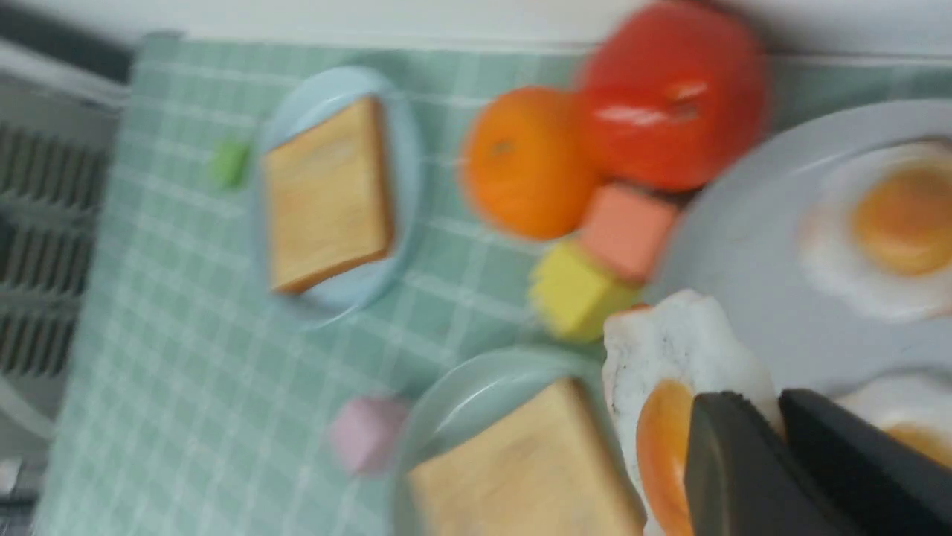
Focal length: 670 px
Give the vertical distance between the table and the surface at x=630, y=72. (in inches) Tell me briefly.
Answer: Its height is 3 inches.
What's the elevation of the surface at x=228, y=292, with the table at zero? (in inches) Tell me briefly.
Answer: It's 0 inches up.
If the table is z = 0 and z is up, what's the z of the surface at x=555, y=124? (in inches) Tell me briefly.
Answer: It's 2 inches up.
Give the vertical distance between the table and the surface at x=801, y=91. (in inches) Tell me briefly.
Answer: Its height is 0 inches.
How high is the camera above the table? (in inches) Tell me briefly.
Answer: It's 12 inches up.
